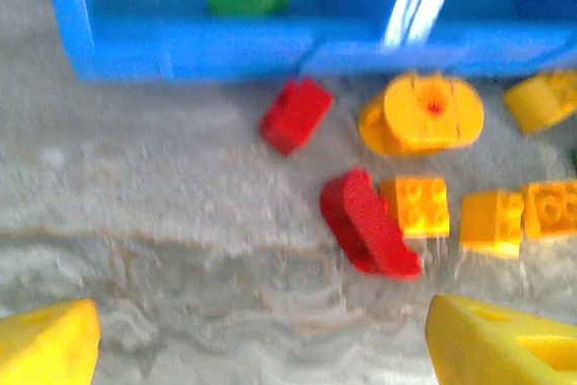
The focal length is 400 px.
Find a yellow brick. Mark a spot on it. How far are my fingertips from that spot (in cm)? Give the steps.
Where the fingertips would meet: at (260, 320), depth ≈ 9.3 cm
Yellow brick: at (417, 200), depth ≈ 22.0 cm
Forward = object depth - fingertip depth = 22.0 - 9.3 = 12.7 cm
Right of the fingertips ≈ 8.8 cm
Down from the fingertips ≈ -1.8 cm
Distance = sqrt(forward^2 + right^2 + down^2) = sqrt(12.7^2 + 8.8^2 + (-1.8)^2) = 15.6 cm
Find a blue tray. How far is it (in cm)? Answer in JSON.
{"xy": [365, 8], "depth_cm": 20.1}
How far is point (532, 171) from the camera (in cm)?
26.7
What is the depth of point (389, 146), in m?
0.24
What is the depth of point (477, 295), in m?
0.24
